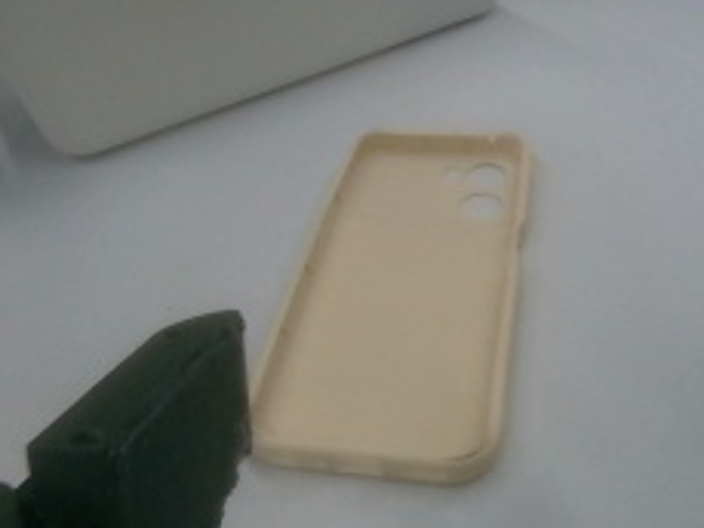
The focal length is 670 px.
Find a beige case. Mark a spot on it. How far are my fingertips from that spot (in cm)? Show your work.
Where the fingertips would meet: at (491, 342), depth ≈ 11.2 cm
Beige case: at (382, 372), depth ≈ 22.6 cm
Forward = object depth − fingertip depth = 22.6 − 11.2 = 11.4 cm
Right of the fingertips ≈ -2.8 cm
Down from the fingertips ≈ 1.7 cm
Total distance = √(forward² + right² + down²) = √(11.4² + (-2.8)² + 1.7²) = 11.9 cm
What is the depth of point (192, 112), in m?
0.33
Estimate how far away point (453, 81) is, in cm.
35.2
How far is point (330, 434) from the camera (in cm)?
21.1
